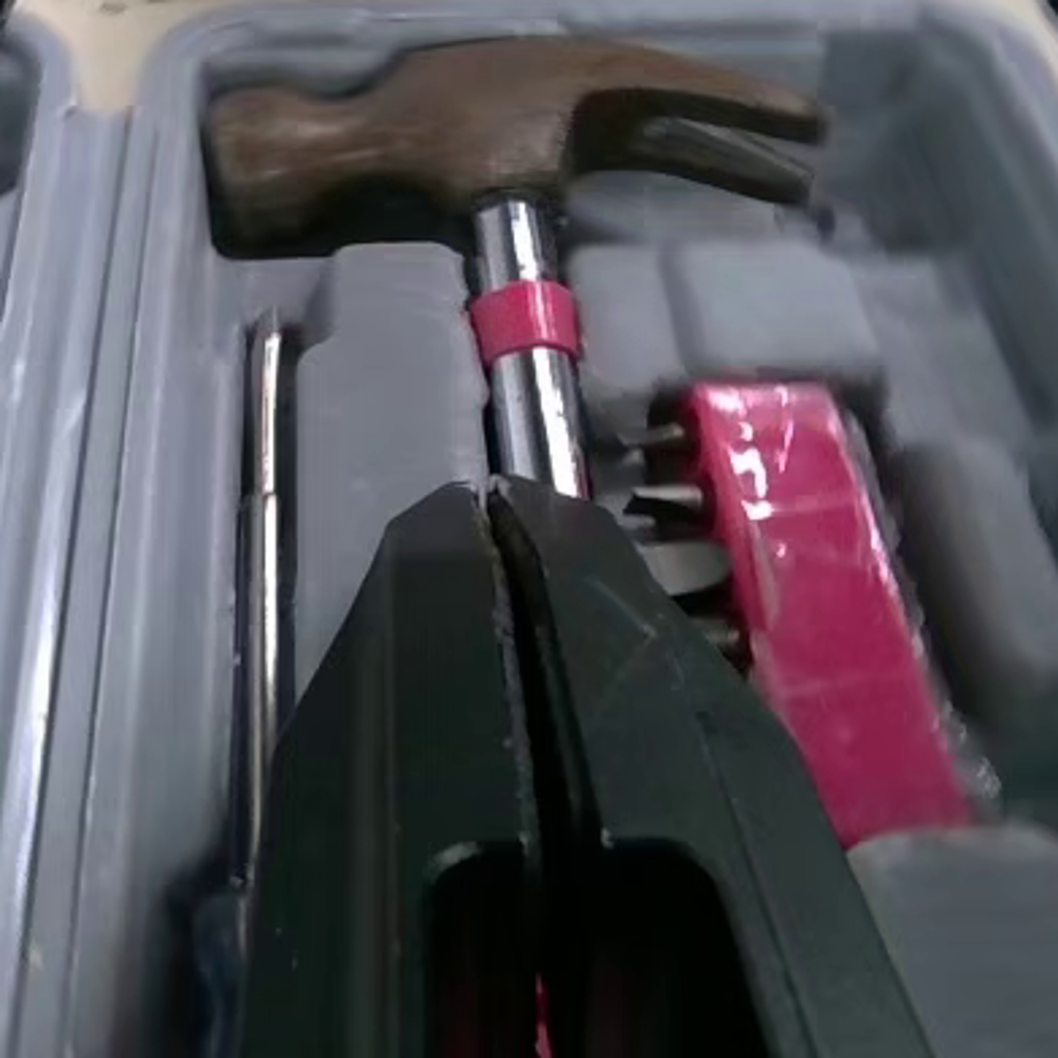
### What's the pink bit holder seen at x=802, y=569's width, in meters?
0.015 m

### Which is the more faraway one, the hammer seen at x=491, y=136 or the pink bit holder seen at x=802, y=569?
the hammer

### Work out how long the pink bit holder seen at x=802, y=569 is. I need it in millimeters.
44 mm

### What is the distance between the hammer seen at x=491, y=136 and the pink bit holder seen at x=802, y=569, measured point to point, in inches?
2.4 in

